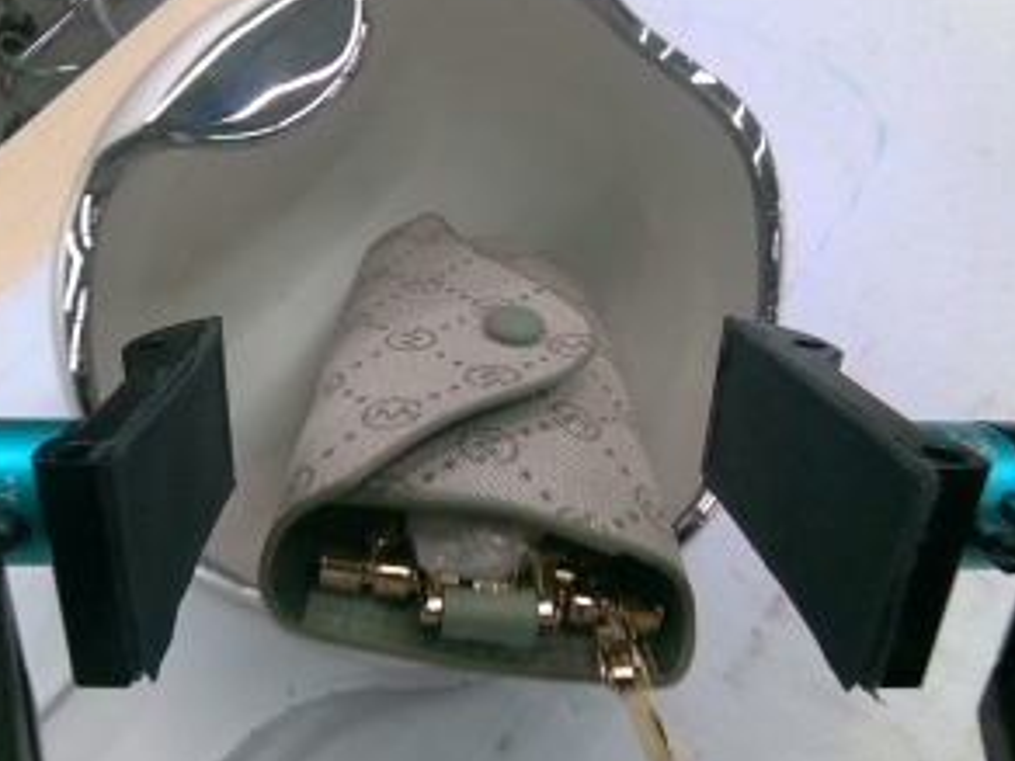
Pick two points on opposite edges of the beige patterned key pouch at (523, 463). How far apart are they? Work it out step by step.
Real size ≈ 5.3 cm
Endpoints: (310, 410), (658, 497)
Apparent size = √((658 - 310)² + (497 - 410)²) = 359 px
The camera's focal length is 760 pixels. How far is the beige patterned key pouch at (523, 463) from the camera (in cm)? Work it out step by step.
Depth = focal length · real size / apparent size = 760 · 5.3 / 359 = 11.2 cm
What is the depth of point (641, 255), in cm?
16.2
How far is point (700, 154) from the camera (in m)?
0.142
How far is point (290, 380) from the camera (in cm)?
18.6
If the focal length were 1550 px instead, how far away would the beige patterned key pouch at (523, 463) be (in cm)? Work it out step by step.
Depth = focal length · real size / apparent size = 1550 · 5.3 / 359 = 22.9 cm
